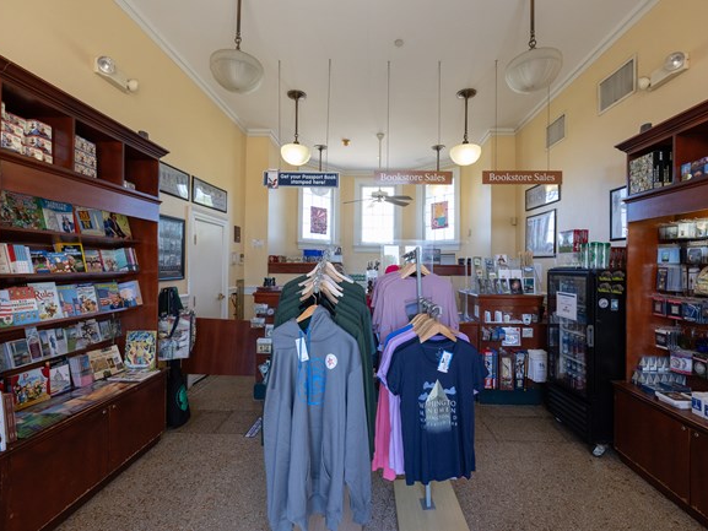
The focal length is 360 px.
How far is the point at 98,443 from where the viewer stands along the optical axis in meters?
2.50

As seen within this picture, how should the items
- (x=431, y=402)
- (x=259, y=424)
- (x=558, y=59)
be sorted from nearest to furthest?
1. (x=431, y=402)
2. (x=558, y=59)
3. (x=259, y=424)

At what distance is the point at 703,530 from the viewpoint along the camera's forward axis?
2.10m

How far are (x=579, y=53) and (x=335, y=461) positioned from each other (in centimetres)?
494

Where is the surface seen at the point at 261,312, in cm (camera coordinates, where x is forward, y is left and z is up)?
(396, 101, -52)

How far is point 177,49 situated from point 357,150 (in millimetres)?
4160

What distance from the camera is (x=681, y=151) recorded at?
8.25 feet

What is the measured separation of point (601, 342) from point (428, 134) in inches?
196

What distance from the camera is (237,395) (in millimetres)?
4403

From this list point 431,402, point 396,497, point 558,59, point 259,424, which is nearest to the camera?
point 431,402

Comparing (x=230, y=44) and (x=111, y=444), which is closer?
(x=111, y=444)

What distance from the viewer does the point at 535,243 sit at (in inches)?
217

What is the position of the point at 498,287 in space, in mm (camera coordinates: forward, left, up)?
(4120, -1700, -259)

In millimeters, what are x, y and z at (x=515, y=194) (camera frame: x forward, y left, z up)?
(6322, -2922, 1280)

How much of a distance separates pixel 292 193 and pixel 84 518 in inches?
264

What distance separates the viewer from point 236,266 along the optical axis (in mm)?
6115

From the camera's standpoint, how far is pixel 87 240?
306 centimetres

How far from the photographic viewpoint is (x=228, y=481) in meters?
2.69

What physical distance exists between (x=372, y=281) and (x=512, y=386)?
1.99m

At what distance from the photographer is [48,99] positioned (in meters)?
2.24

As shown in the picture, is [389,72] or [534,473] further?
[389,72]

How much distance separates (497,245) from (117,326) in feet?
18.8

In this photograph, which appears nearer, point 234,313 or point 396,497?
point 396,497
